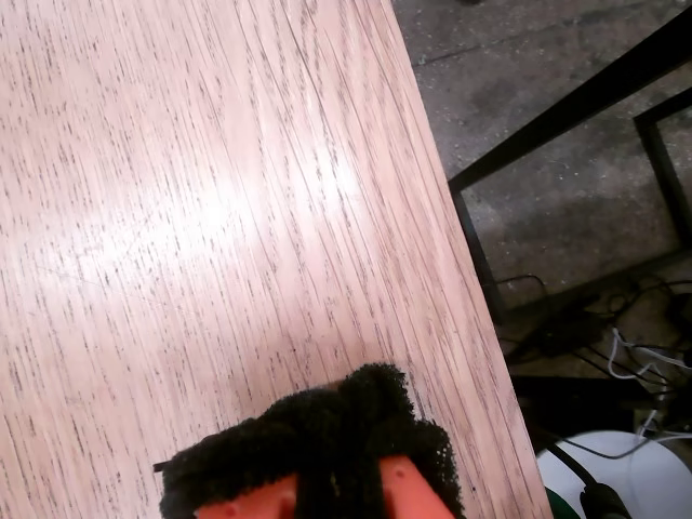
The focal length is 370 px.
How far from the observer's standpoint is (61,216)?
9.1cm

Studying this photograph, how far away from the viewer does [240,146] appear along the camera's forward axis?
0.095 metres

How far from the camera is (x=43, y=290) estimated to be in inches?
3.54

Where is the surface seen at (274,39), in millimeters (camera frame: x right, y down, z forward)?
(-11, -58, 97)

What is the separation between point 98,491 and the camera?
0.089m

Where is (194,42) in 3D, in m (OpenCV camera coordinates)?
(-0.032, -0.056, 0.096)

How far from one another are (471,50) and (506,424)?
67.8 cm

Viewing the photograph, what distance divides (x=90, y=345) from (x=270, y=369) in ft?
0.145

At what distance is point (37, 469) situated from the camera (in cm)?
8.8

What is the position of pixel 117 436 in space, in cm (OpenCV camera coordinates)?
(-4.8, 4.3, 8.9)

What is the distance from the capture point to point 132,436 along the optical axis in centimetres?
9.0

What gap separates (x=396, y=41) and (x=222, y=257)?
0.075m

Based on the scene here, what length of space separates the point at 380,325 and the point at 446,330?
1.7cm

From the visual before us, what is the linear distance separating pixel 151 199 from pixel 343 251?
50 millimetres

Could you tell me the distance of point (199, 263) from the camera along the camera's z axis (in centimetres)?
9.3

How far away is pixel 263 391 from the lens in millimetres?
92

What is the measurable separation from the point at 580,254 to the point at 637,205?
13.0 centimetres

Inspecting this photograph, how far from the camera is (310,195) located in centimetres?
9.6
